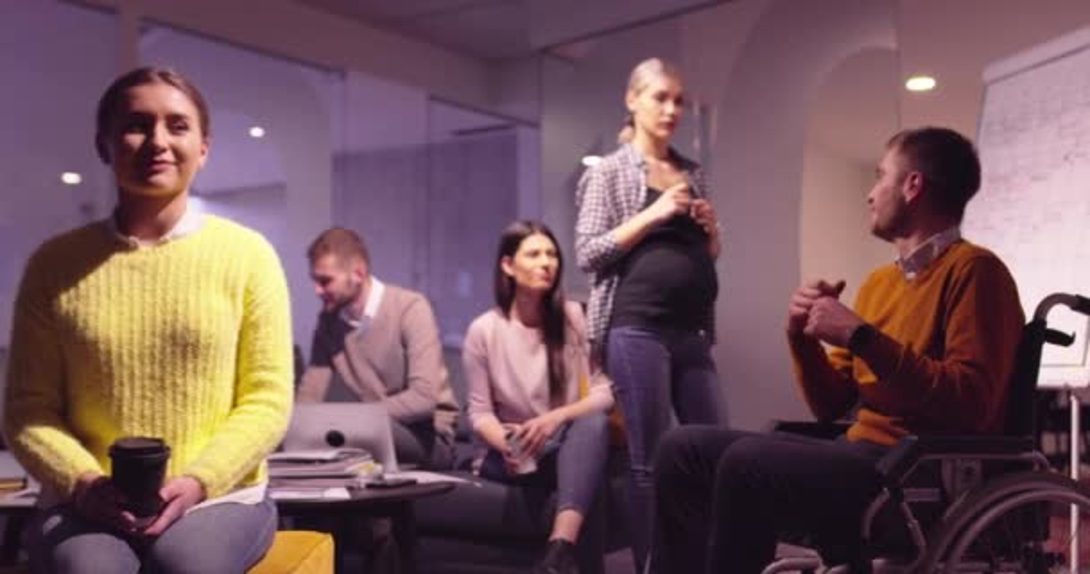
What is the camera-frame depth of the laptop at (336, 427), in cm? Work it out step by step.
Opposite edges: (283, 439), (397, 462)
Physical size across the line of sight ≈ 33.0 cm
Apparent size = √((397 − 283)² + (462 − 439)²) = 116 px
Focal length ≈ 1080 px
Depth = focal length × physical size / apparent size = 1080 × 33.0 / 116 = 307.2 cm
